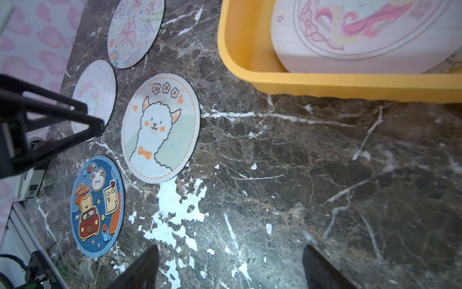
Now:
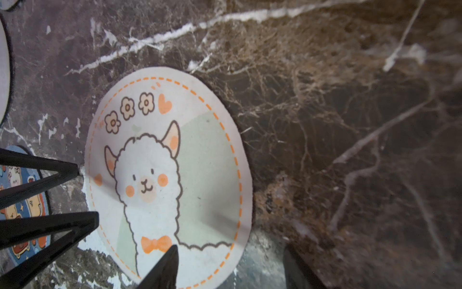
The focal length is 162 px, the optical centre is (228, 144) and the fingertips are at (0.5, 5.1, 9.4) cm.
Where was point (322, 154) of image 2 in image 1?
[321, 195]
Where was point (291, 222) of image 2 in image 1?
[302, 232]
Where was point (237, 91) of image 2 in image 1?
[276, 153]
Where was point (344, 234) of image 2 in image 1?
[331, 241]
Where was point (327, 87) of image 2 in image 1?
[325, 162]
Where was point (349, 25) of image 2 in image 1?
[337, 135]
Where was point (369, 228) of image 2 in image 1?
[344, 239]
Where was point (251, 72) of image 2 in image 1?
[285, 145]
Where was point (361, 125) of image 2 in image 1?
[341, 184]
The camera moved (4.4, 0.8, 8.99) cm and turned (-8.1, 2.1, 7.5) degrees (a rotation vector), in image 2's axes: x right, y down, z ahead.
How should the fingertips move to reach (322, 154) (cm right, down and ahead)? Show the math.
In image 1: (321, 195)
Lens distortion: small
With the camera's turn undone = (321, 195) rotated by (8.1, -2.1, -7.5) degrees = (315, 159)
Shift in x = 315 - 322 = -7 px, too small to triangulate
Depth ~ 8.9 cm
Right of the camera = (x - centre x) * depth / focal length = (322 - 228) * 8.9 / 162 = 5.2 cm
Down from the camera = (y - centre y) * depth / focal length = (154 - 144) * 8.9 / 162 = 0.5 cm
From the fingertips = (right, down, depth) - fingertips = (5.2, 0.5, 8.9) - (0.5, 5.1, 9.4) = (4.7, -4.6, -0.5) cm
Is that point where the fingertips would close? no
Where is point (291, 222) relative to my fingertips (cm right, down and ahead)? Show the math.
In image 1: (302, 232)
Lens distortion: small, but non-square pixels can throw off triangulation
Depth ~ 9.7 cm
Right of the camera ~ 3.8 cm
Down from the camera ~ 4.4 cm
From the fingertips = (right, down, depth) - fingertips = (3.8, 4.4, 9.7) - (0.5, 5.1, 9.4) = (3.3, -0.7, 0.3) cm
Is that point where the fingertips would close? maybe
